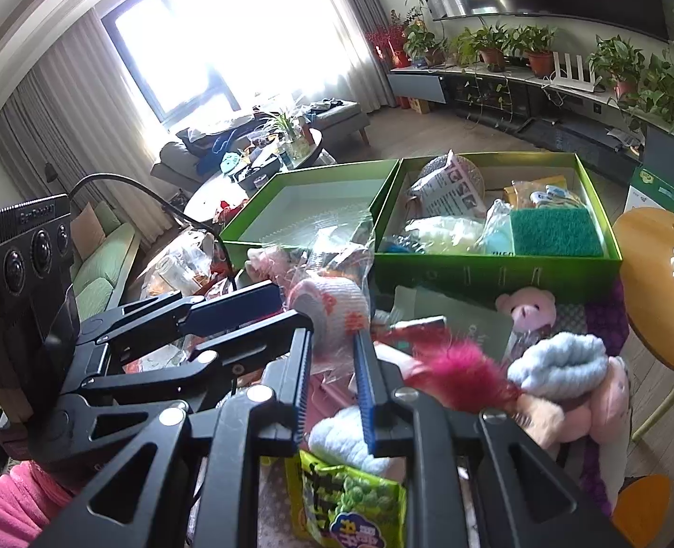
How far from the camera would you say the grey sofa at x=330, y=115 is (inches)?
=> approx. 66.8in
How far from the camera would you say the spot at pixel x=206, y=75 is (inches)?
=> approx. 73.1in
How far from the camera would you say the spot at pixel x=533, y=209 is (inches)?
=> approx. 9.7in
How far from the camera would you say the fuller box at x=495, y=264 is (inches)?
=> approx. 9.4in
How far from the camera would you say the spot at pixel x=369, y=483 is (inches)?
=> approx. 5.8in
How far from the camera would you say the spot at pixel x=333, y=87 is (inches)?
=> approx. 87.5in
